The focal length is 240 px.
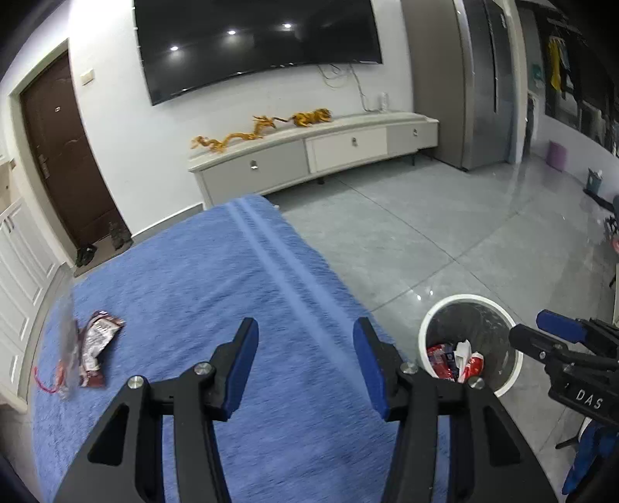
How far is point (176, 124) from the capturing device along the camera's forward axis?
107.1 cm

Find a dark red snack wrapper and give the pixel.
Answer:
[96,348]

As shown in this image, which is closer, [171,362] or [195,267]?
[171,362]

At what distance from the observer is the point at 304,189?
153.3 cm

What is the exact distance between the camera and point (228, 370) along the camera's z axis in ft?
0.242

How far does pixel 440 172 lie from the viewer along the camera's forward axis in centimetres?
153.8

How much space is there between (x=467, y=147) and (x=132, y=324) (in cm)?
206.6

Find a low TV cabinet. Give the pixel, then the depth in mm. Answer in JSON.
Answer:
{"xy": [309, 155], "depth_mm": 1272}

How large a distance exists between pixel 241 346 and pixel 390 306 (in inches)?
29.70

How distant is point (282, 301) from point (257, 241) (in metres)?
0.124

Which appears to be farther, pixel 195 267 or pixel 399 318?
pixel 399 318

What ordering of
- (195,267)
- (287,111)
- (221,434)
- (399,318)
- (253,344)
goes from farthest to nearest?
(287,111) → (399,318) → (195,267) → (221,434) → (253,344)

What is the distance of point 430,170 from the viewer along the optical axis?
5.146 feet

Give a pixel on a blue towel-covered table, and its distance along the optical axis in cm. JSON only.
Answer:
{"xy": [201, 278], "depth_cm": 29.9}

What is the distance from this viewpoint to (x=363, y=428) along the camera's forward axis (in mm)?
145

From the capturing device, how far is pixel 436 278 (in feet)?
2.677

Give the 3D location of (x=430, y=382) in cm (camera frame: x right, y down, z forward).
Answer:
(4.2, 4.1, 6.5)

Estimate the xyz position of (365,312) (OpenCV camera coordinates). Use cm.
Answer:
(6.0, 5.1, 23.0)

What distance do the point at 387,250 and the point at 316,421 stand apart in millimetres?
902

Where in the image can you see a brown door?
[65,155]

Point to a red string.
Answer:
(44, 387)

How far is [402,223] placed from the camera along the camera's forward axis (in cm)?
110.9
